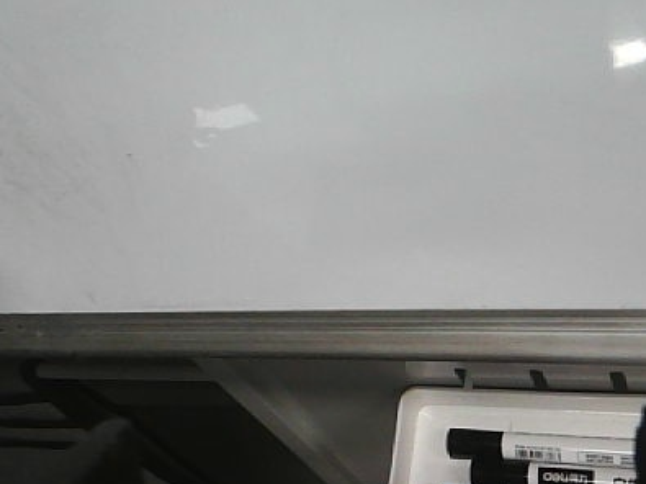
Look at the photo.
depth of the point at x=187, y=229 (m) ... 0.340
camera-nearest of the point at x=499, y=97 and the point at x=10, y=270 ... point at x=499, y=97
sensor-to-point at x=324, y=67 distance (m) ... 0.293
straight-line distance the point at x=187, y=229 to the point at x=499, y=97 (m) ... 0.143
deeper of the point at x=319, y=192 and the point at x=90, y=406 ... point at x=90, y=406
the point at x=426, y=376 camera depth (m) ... 0.453
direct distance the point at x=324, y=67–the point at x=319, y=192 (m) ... 0.047
